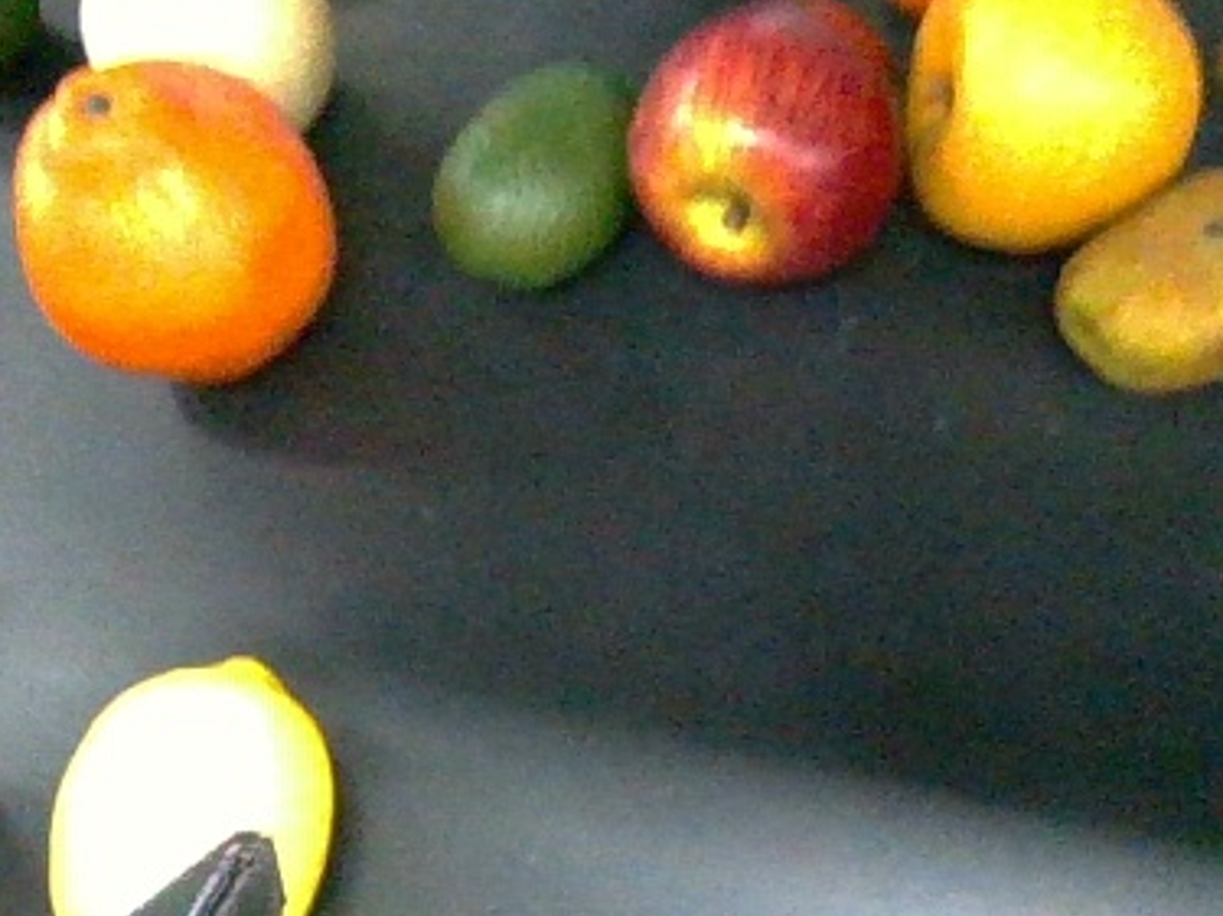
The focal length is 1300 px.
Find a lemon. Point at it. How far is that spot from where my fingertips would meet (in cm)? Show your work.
Where the fingertips would meet: pixel (792, 885), depth ≈ 10.0 cm
Lemon: pixel (203, 754), depth ≈ 30.7 cm
Forward = object depth − fingertip depth = 30.7 − 10.0 = 20.7 cm
Right of the fingertips ≈ -12.3 cm
Down from the fingertips ≈ 1.6 cm
Total distance = √(forward² + right² + down²) = √(20.7² + (-12.3)² + 1.6²) = 24.1 cm
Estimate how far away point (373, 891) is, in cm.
34.3
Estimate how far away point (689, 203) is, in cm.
37.4
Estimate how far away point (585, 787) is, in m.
0.345
